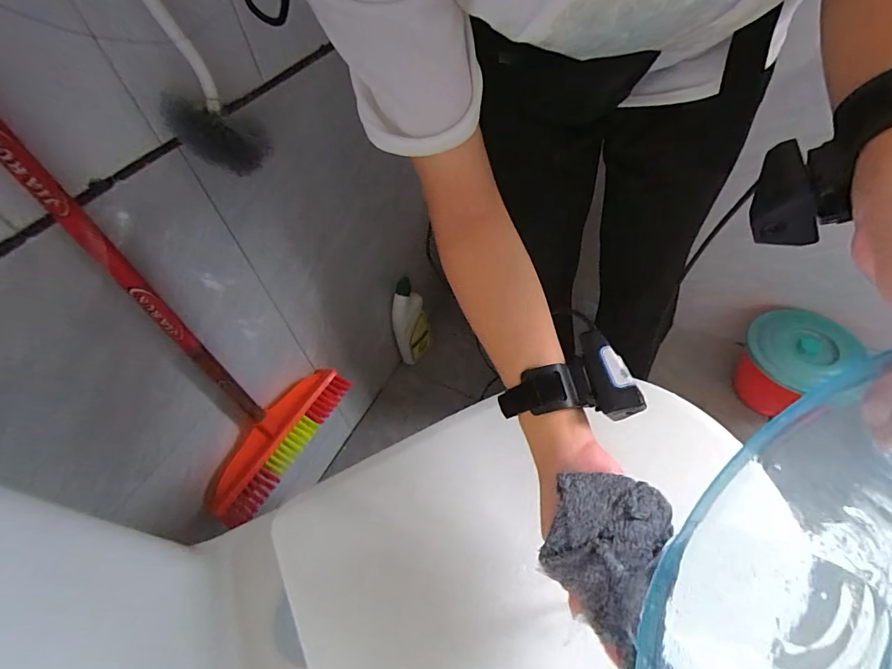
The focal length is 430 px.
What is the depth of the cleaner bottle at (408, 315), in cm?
100.3
